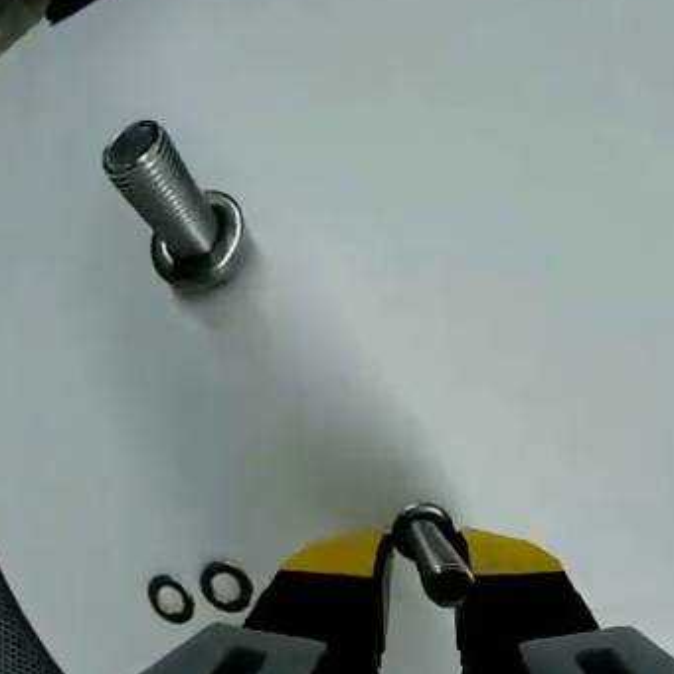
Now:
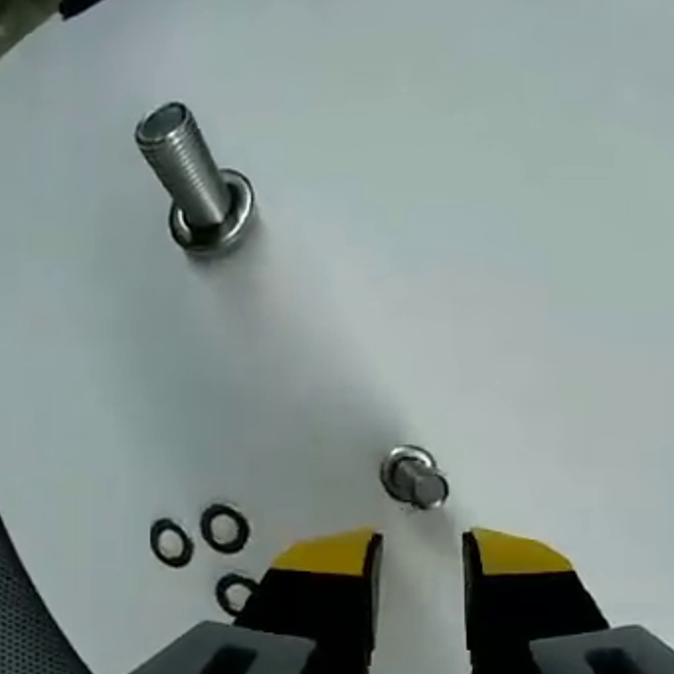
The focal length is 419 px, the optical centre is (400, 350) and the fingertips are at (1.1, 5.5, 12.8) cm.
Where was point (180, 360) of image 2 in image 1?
[171, 403]
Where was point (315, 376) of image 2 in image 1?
[317, 407]
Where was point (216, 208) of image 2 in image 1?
[202, 236]
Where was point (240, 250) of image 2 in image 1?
[232, 279]
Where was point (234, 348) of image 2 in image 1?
[228, 391]
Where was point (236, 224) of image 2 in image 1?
[226, 252]
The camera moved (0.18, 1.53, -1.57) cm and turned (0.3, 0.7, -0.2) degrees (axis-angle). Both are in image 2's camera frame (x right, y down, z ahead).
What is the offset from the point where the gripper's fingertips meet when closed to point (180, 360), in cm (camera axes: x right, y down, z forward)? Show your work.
Same point in image 1: (171, 403)
Lens distortion: too large to triangulate
Estimated depth ≈ 14.8 cm
Right of the camera ≈ -8.6 cm
Down from the camera ≈ 0.4 cm
From the fingertips = (right, down, depth) − fingertips = (-8.6, 0.4, 14.8) − (1.1, 5.5, 12.8) = (-9.7, -5.1, 2.0) cm
Would the fingertips close on that exact spot? no
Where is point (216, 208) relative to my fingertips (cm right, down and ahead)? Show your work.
Same point in image 1: (202, 236)
Lens distortion: too large to triangulate
Estimated depth ≈ 13.8 cm
Right of the camera ≈ -6.8 cm
Down from the camera ≈ -5.2 cm
From the fingertips = (right, down, depth) − fingertips = (-6.8, -5.2, 13.8) − (1.1, 5.5, 12.8) = (-7.9, -10.7, 1.0) cm
Would the fingertips close on that exact spot? no
